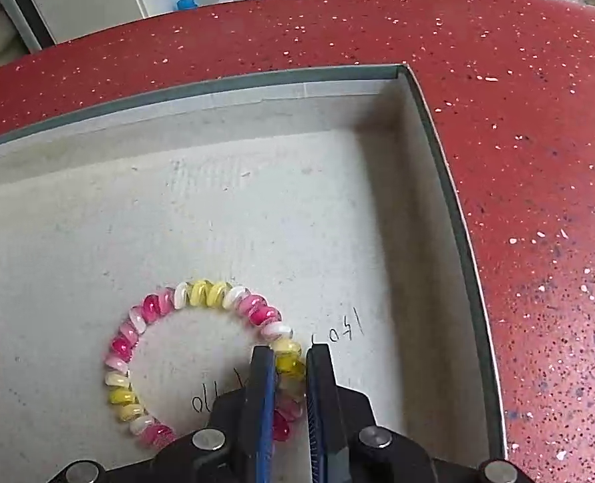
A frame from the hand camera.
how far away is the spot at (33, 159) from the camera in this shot Roughly 0.192 metres
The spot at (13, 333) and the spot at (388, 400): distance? Roughly 0.161 metres
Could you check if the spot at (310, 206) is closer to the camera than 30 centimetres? Yep
